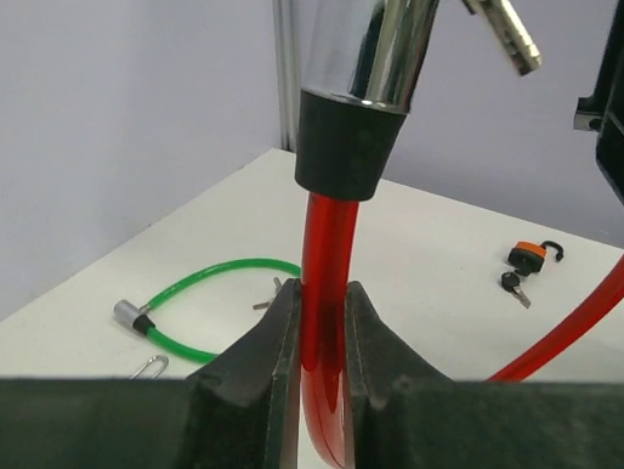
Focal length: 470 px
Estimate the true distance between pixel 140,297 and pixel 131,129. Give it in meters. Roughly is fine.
Approximately 0.24 meters
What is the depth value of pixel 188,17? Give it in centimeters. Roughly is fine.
Approximately 70 centimeters
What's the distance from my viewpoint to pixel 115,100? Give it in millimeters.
Approximately 641 millimeters
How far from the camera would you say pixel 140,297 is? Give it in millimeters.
Approximately 634 millimeters
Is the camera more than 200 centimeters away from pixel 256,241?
No
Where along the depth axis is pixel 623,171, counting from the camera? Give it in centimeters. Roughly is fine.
Approximately 20 centimeters
